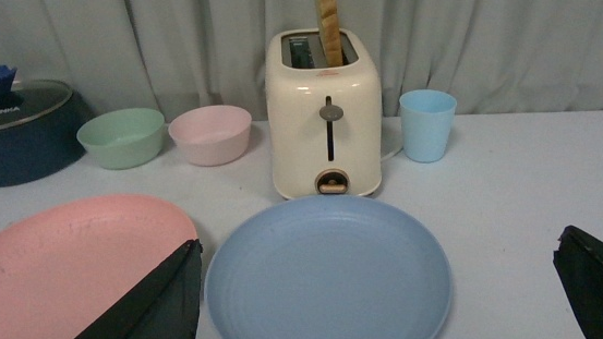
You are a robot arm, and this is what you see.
Which way should the camera pan to bring the pink plate @ column 62, row 264 to the middle of the frame: left or right?
1. right 2. left
Answer: 2
Which half of the photo should I crop off to keep the part of the pink plate @ column 62, row 264, right or left?
1. left 2. right
Answer: 2
